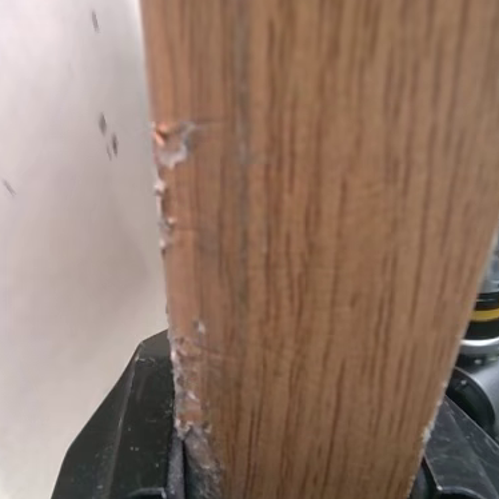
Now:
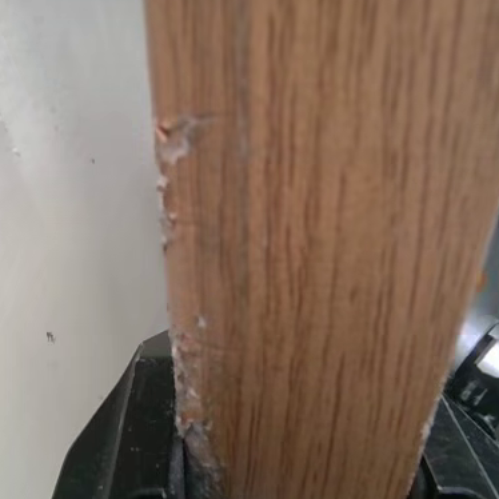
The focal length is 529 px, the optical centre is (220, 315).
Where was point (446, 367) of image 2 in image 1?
on the gripper
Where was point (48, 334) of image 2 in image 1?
hidden
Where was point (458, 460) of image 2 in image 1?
on the gripper
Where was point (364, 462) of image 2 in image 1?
on the gripper
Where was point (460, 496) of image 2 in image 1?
on the gripper
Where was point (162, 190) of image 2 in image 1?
on the gripper
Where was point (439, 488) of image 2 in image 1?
on the gripper
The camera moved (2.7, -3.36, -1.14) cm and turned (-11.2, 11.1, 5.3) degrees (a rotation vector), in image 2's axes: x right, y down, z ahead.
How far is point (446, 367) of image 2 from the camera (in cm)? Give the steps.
In image 1: it moves with the camera, so can't triangulate
Depth ≈ 5.8 cm
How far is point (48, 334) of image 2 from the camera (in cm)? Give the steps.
In image 1: hidden, so can't triangulate
Depth ≈ 23.1 cm
